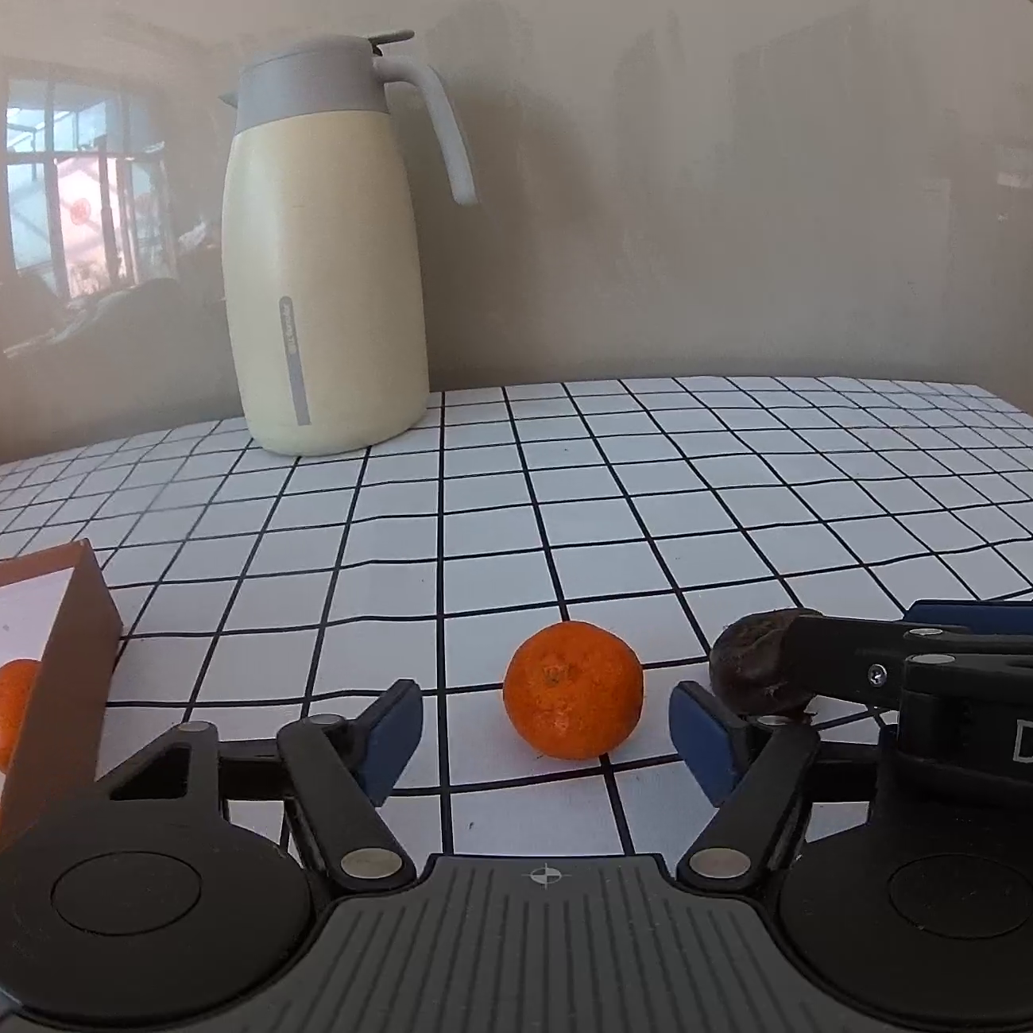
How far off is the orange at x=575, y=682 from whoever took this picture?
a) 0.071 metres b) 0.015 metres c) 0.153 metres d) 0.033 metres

c) 0.153 metres

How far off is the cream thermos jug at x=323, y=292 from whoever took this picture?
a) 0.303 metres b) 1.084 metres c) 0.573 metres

a) 0.303 metres

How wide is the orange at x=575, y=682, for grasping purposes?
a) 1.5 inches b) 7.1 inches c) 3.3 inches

a) 1.5 inches

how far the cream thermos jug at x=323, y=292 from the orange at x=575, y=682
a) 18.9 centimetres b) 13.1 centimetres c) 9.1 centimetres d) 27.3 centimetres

d) 27.3 centimetres

